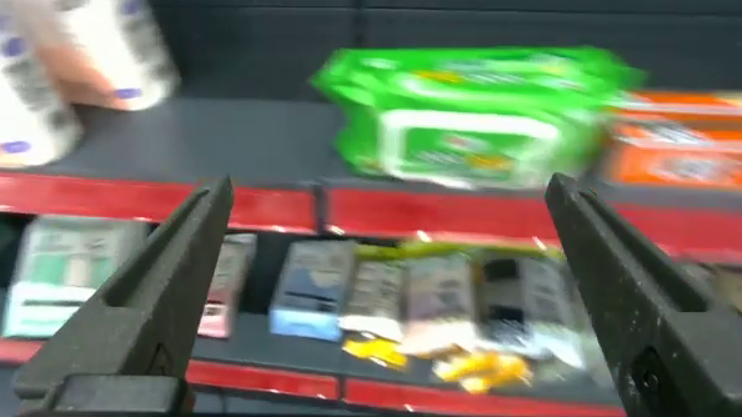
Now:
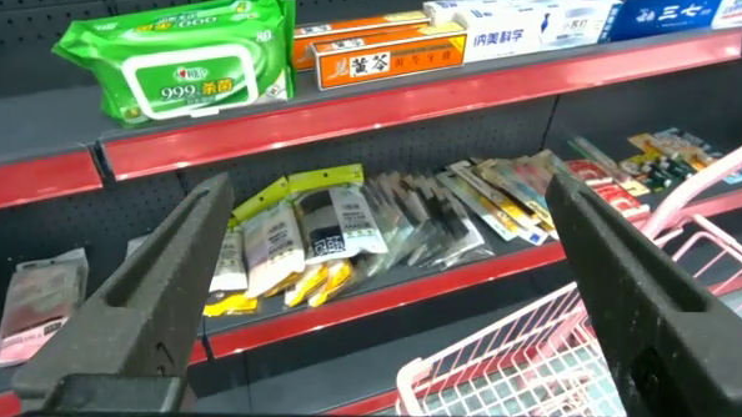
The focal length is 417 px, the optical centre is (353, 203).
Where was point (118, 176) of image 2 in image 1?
[334, 228]
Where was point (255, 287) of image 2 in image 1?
[409, 344]
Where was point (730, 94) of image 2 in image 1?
out of view
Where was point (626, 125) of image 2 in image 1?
out of view
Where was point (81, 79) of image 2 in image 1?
[314, 96]
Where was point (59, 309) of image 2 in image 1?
[219, 293]
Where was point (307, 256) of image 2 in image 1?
[480, 335]
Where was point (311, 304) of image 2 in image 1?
[465, 385]
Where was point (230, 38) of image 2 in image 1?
[534, 111]
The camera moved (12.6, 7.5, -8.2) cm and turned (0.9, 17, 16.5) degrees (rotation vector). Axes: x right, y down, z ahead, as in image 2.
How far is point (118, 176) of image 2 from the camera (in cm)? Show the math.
Same point in image 1: (334, 228)
Lens distortion: small
With the camera's turn undone = (334, 228) rotated by (-0.9, -17, -16.5) degrees = (216, 259)
Disparity in x = 216 − 118 = 98 px
Pixels from centre = 216 − 353 = -137 px
Depth = (focal length × move right − pixels from centre × move ahead) / disparity = (417 × 12.6 − (-137) × (-8.2)) / 98 = (5254.2 − 1123.4) / 98 = 4130.8 / 98 = 42.2 cm
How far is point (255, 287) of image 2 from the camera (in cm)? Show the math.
Same point in image 1: (409, 344)
Lens distortion: small
With the camera's turn undone = (409, 344) rotated by (-0.9, -17, -16.5) degrees = (325, 346)
Disparity in x = 325 − 255 = 70 px
Pixels from centre = 325 − 353 = -28 px
Depth = (focal length × move right − pixels from centre × move ahead) / disparity = (417 × 12.6 − (-28) × (-8.2)) / 70 = (5254.2 − 229.6) / 70 = 5024.6 / 70 = 71.8 cm
